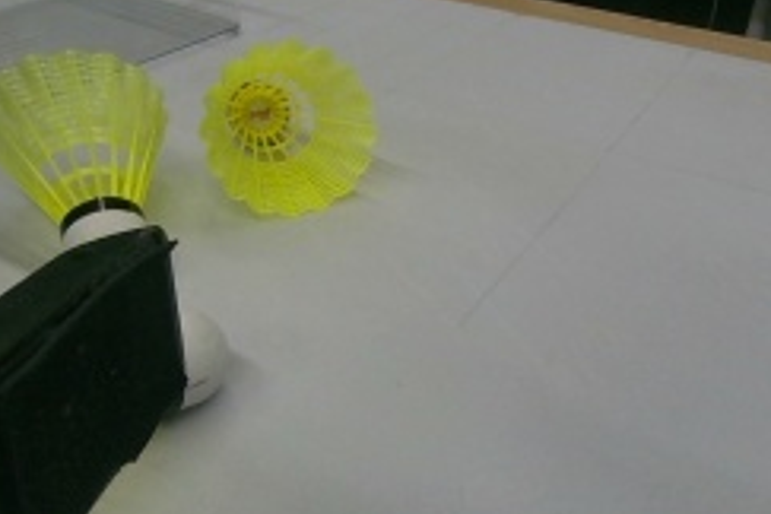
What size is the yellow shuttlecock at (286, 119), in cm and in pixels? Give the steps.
True size ≈ 6.2 cm
Endpoints: (268, 46), (309, 209)
Size in pixels = √((309 - 268)² + (209 - 46)²) = 168 px
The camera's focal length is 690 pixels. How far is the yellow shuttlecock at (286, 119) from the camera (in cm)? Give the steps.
Distance = focal length × true size / size in pixels = 690 × 6.2 / 168 = 25.5 cm
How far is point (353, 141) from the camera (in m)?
0.268
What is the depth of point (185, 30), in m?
0.391
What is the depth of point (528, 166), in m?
0.295
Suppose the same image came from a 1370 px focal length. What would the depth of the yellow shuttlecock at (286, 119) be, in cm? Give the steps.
Distance = focal length × true size / size in pixels = 1370 × 6.2 / 168 = 50.6 cm
